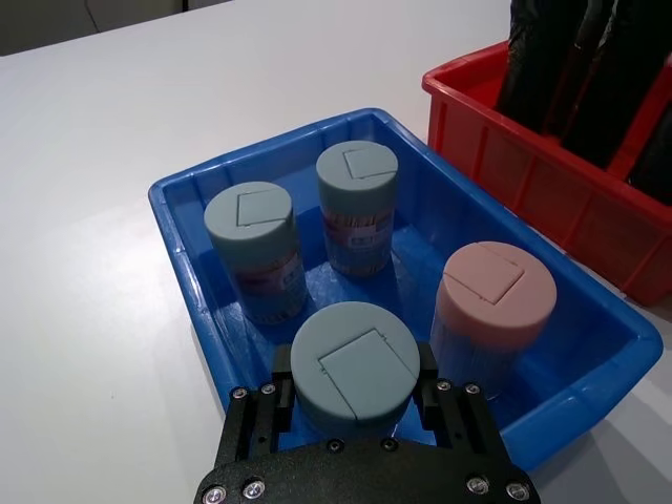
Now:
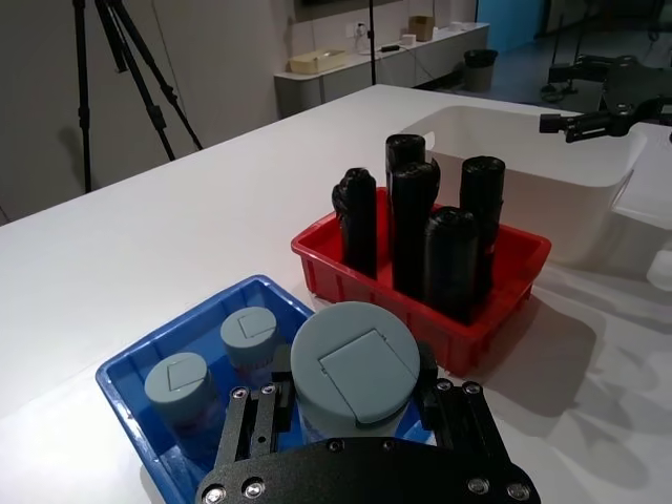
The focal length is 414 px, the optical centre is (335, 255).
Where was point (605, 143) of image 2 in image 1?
out of view
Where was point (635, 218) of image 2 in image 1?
out of view
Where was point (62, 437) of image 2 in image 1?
[113, 261]
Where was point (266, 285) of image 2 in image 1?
[383, 121]
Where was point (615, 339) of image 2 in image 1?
out of view
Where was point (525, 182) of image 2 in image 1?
out of view
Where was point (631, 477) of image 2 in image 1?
out of view
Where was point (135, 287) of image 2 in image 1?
[214, 113]
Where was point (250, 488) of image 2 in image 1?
on the gripper
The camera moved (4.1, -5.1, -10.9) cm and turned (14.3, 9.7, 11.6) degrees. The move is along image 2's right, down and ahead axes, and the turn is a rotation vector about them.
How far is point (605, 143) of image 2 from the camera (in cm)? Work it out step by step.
Match in image 1: out of view, so can't triangulate
Estimated depth ≈ 58.1 cm
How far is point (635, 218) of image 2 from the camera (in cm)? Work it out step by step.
Match in image 1: out of view, so can't triangulate
Estimated depth ≈ 58.3 cm
